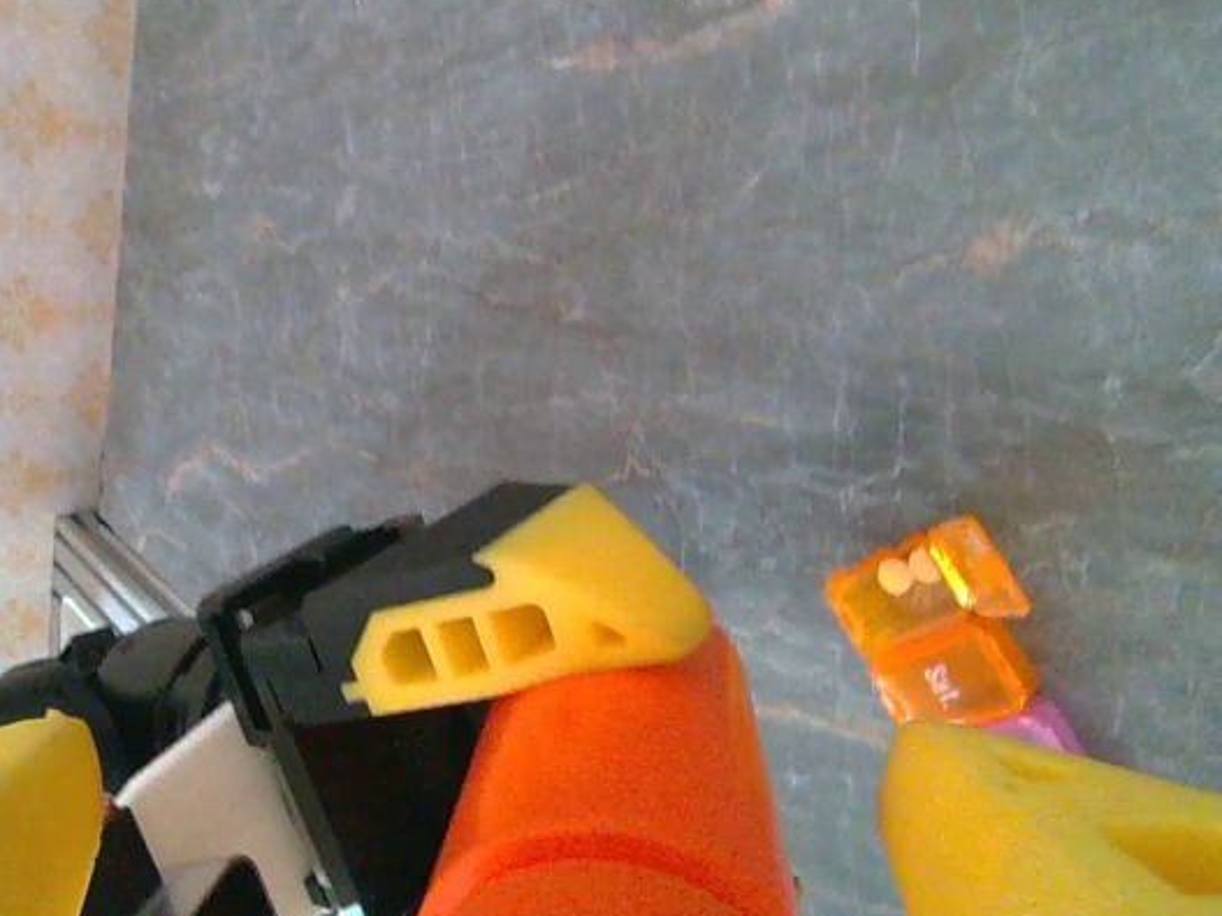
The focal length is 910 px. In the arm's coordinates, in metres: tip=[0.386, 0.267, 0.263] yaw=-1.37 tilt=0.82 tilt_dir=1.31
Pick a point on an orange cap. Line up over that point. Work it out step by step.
Orange cap: at (611, 859)
Spot straight below the gripper: (1051, 471)
Gap right in the picture ≈ 0.002 m
Gap up in the picture ≈ -0.019 m
Picture right, in the arm's axes = (cos(yaw), sin(yaw)) = (cos(-1.37), sin(-1.37)) = (0.199, -0.980)
Picture up, in the arm's axes = (-sin(yaw), cos(yaw)) = (0.980, 0.199)
Move = gap right × picture right + gap up × picture up = 0.002 × (0.199, -0.980) + (-0.019) × (0.980, 0.199) = (-0.018, -0.006) m
Target = tip + move = (0.386, 0.267) + (-0.018, -0.006) = (0.368, 0.261) m
Distance to move = √((-0.018)² + (-0.006)²) = 0.019 m
Lined up before moving (within 0.02 m)? 0.019 < 0.02, so yes
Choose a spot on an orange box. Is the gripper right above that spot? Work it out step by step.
Orange box: at (968, 673)
Spot straight below the gripper: (1051, 471)
Gap right in the picture ≈ -0.013 m
Gap up in the picture ≈ -0.061 m
Picture right, in the arm's axes = (cos(yaw), sin(yaw)) = (cos(-1.37), sin(-1.37)) = (0.199, -0.980)
Picture up, in the arm's axes = (-sin(yaw), cos(yaw)) = (0.980, 0.199)
Move = gap right × picture right + gap up × picture up = -0.013 × (0.199, -0.980) + (-0.061) × (0.980, 0.199) = (-0.062, 0.001) m
Target = tip + move = (0.386, 0.267) + (-0.062, 0.001) = (0.324, 0.268) m
Distance to move = √((-0.062)² + 0.001²) = 0.062 m
Lined up (within 0.02 m)? 0.062 ≥ 0.02, so no
